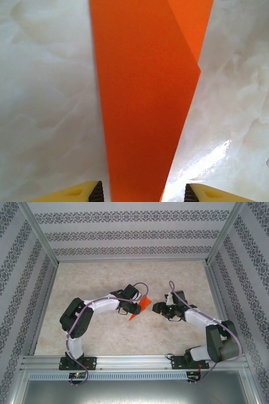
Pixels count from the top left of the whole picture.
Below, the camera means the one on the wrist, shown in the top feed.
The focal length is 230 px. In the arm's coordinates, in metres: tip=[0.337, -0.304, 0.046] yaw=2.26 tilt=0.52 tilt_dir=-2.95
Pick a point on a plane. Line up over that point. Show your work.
Plane: pixel (144, 104)
Spot straight below the gripper: (130, 174)
Gap right in the picture ≈ 0.007 m
Gap up in the picture ≈ 0.038 m
Picture right, in the arm's axes = (cos(yaw), sin(yaw)) = (cos(2.26), sin(2.26)) = (-0.636, 0.772)
Picture up, in the arm's axes = (-sin(yaw), cos(yaw)) = (-0.772, -0.636)
Move = gap right × picture right + gap up × picture up = 0.007 × (-0.636, 0.772) + 0.038 × (-0.772, -0.636) = (-0.034, -0.019) m
New position = tip + move = (0.337, -0.304) + (-0.034, -0.019) = (0.303, -0.323) m
Distance to move = √((-0.034)² + (-0.019)²) = 0.039 m
Lined up before moving (within 0.02 m)? 0.039 ≥ 0.02, so no
